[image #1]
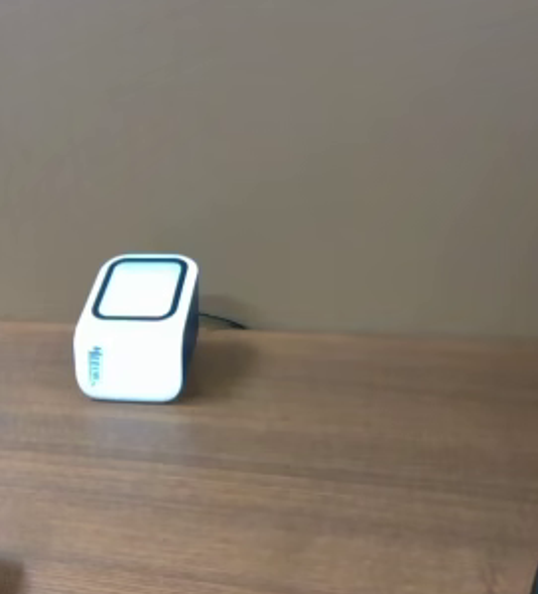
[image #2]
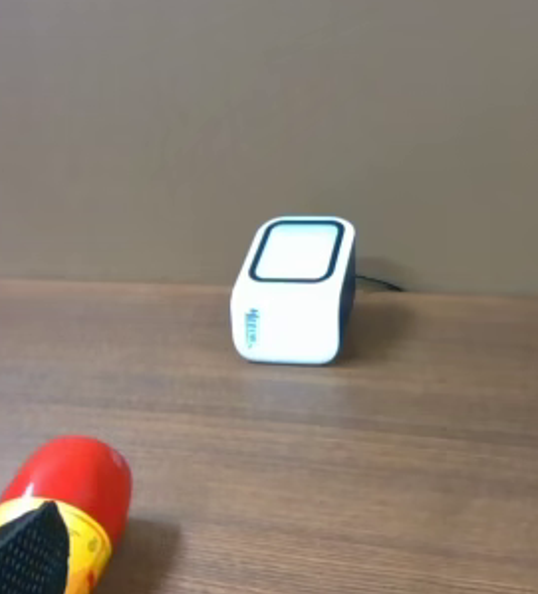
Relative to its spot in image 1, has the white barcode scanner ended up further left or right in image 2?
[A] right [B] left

A

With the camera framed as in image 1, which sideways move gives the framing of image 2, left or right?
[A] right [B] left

B

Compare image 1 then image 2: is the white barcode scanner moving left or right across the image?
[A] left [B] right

B

